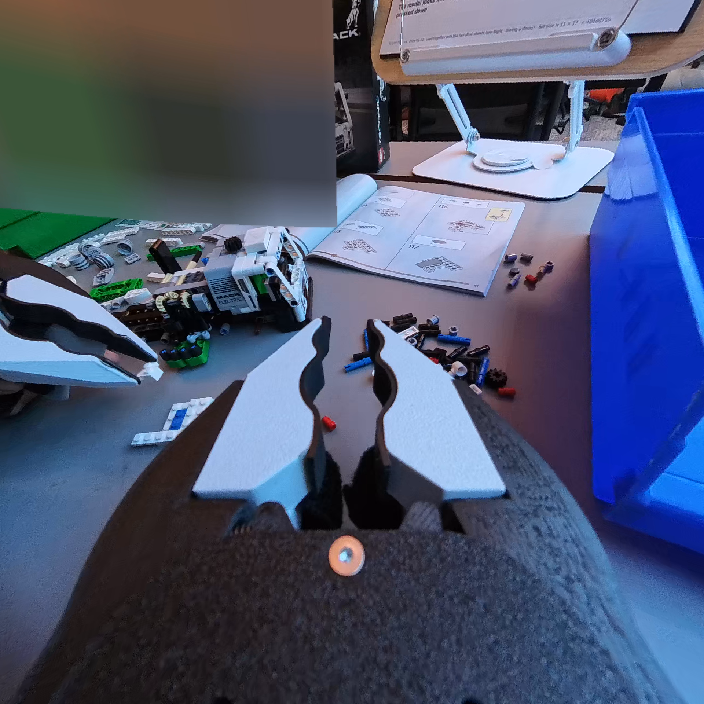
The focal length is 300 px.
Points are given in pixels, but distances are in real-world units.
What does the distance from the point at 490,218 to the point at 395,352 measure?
302 millimetres

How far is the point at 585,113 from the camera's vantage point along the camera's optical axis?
2592 mm

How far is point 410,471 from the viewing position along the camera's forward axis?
67 mm

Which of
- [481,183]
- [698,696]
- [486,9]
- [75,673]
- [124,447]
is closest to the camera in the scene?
[75,673]

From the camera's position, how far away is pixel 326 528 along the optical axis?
154mm

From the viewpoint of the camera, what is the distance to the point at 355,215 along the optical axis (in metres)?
0.369

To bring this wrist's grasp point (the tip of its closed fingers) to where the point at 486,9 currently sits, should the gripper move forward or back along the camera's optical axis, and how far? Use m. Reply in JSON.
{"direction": "forward", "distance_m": 0.134}

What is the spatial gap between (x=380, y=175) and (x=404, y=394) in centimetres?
48.3

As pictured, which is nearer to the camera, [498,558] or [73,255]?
[498,558]

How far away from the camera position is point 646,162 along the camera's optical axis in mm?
159

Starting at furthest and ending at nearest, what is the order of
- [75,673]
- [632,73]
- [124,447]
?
1. [632,73]
2. [124,447]
3. [75,673]

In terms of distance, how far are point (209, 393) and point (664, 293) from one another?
260 mm

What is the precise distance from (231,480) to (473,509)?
0.052m

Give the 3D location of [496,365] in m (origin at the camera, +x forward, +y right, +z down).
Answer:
(0.206, 0.100, 0.009)

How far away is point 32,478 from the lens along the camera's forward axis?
200 mm

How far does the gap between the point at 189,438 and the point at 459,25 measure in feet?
1.474

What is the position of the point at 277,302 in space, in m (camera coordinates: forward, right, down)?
(0.237, -0.060, -0.040)

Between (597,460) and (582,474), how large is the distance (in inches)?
0.41

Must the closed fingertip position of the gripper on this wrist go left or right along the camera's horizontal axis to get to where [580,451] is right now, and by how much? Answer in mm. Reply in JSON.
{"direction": "right", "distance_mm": 126}

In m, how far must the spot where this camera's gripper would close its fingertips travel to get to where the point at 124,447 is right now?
0.186

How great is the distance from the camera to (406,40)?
33.8 cm

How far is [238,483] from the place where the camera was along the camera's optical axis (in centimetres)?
6.5

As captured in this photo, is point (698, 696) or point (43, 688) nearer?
point (43, 688)

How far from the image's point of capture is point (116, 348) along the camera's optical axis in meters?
0.201

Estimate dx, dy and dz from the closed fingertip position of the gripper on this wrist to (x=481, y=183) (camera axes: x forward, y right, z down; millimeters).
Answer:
(236, 171, -206)

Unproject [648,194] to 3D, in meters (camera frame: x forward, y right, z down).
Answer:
(0.145, 0.146, -0.078)

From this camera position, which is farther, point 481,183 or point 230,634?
point 481,183
